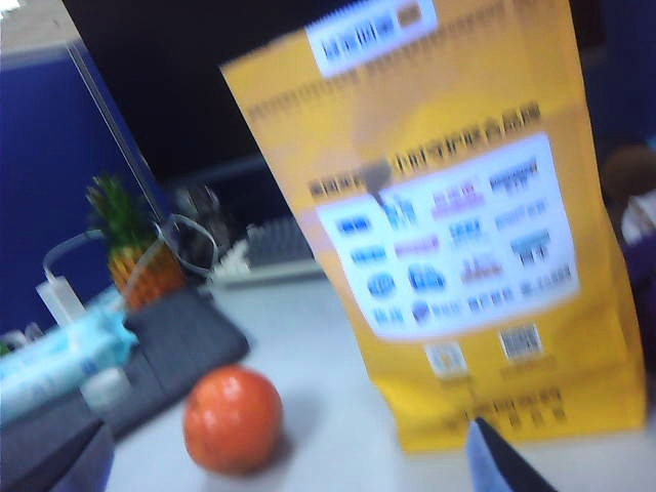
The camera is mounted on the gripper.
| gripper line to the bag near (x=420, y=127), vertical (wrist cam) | Up 1.7 cm. |
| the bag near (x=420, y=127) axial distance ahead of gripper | 14.5 cm. |
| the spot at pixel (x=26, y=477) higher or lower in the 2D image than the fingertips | Lower. |
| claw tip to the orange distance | 27.2 cm. |
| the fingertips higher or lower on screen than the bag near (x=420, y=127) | Lower. |
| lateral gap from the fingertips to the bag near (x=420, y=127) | Right 4.5 cm. |
